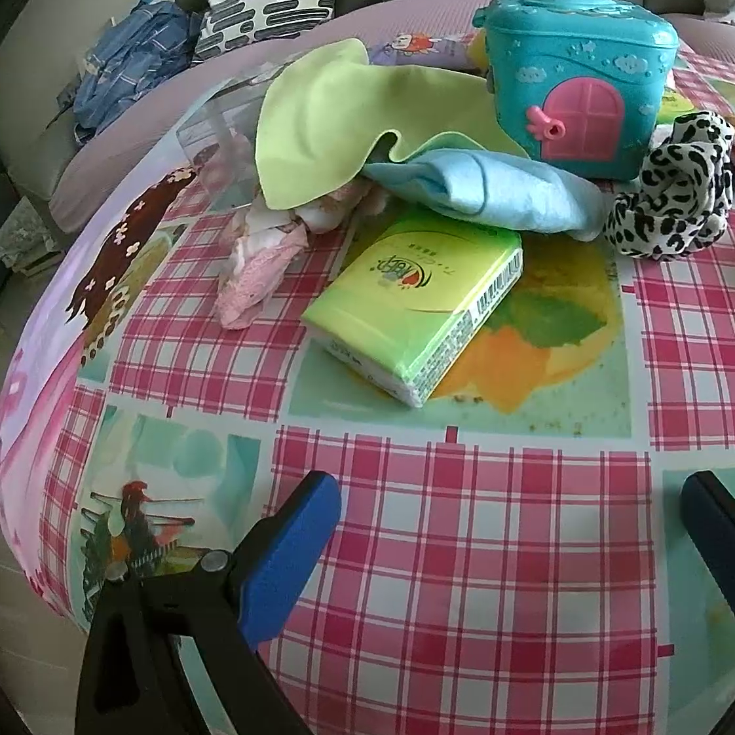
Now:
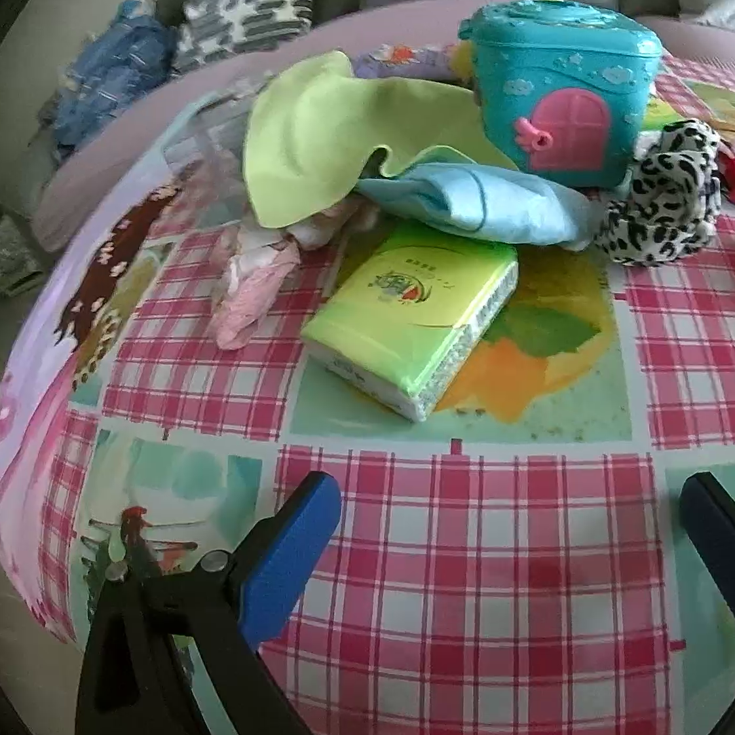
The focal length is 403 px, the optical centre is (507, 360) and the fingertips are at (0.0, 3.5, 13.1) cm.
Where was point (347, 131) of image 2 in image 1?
[358, 117]
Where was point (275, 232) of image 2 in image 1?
[282, 214]
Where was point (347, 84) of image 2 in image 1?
[361, 70]
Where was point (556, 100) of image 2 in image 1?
[569, 88]
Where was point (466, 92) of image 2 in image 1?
[479, 80]
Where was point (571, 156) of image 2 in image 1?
[584, 146]
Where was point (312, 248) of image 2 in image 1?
[320, 232]
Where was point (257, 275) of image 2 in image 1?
[262, 256]
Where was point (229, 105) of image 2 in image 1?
[245, 90]
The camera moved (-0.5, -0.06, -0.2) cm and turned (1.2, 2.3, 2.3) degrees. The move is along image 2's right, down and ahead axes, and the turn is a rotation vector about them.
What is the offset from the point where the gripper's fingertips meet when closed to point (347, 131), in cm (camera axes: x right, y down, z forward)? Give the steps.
Match in image 1: (358, 117)
Lens distortion: too large to triangulate
Depth ≈ 15.4 cm
Right of the camera ≈ -7.4 cm
Down from the camera ≈ -10.6 cm
Offset = (right, down, depth) - fingertips = (-7.4, -10.6, 15.4) - (0.0, 3.5, 13.1) = (-7.4, -14.1, 2.3) cm
Between the fingers? no
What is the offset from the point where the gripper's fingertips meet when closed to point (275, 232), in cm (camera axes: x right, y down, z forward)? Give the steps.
Match in image 1: (282, 214)
Lens distortion: large, but it has little effect on this depth
With the camera's turn undone = (282, 214) rotated by (-1.2, -2.3, -2.3) degrees = (256, 230)
Parallax in x = 256 - 275 = -19 px
Pixels from centre = 256 - 507 = -251 px
Depth = (focal length × move right - pixels from centre × move ahead) / parallax = (403 × (-0.5) - (-251) × (-0.2)) / (-19) = (-201.5 - 50.2) / (-19) = -251.7 / (-19) = 13.2 cm
Right of the camera ≈ -9.0 cm
Down from the camera ≈ -5.0 cm
Offset = (right, down, depth) - fingertips = (-9.0, -5.0, 13.2) - (0.0, 3.5, 13.1) = (-9.0, -8.5, 0.1) cm
Between the fingers? no
